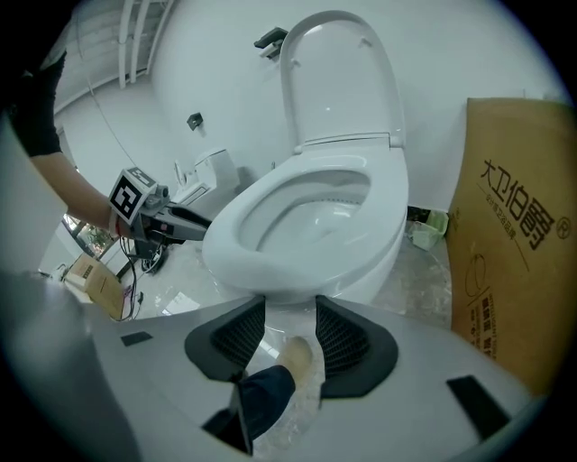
Along the viewing direction, how far away is pixel (187,180)?
1. 0.807 m
2. 1.310 m
3. 0.497 m
4. 0.306 m
Answer:
2.
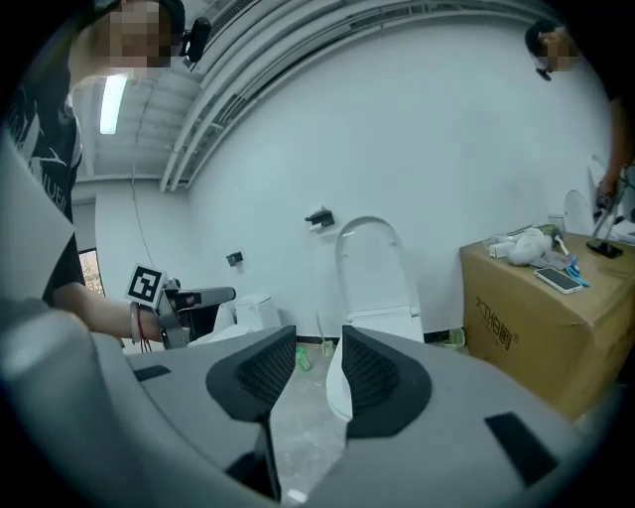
Along the viewing direction, how far away is pixel (212,239)?
1. 1.810 m
2. 8.069 m
3. 3.821 m
Answer:
1.
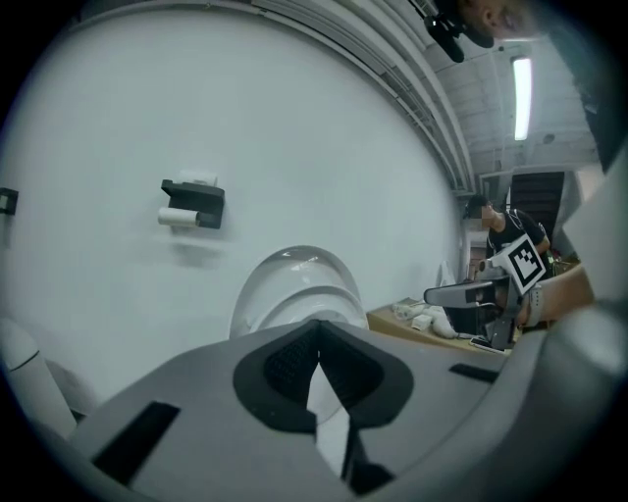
Along the viewing direction, how far away is pixel (202,209)?
1. 0.171 m
2. 0.359 m
Answer:
2.
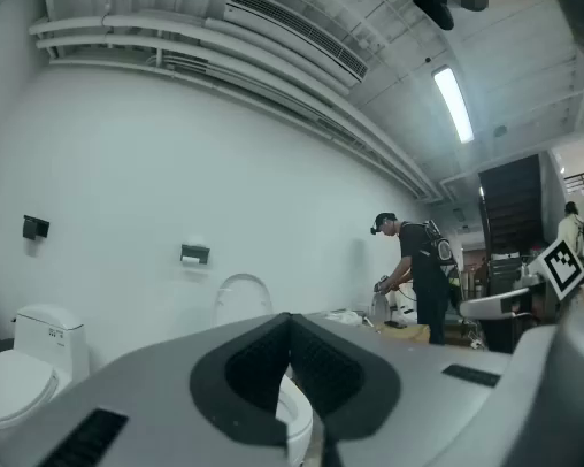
Along the viewing direction, how far away is pixel (306,259)?
1. 0.823 m
2. 1.479 m
Answer:
2.
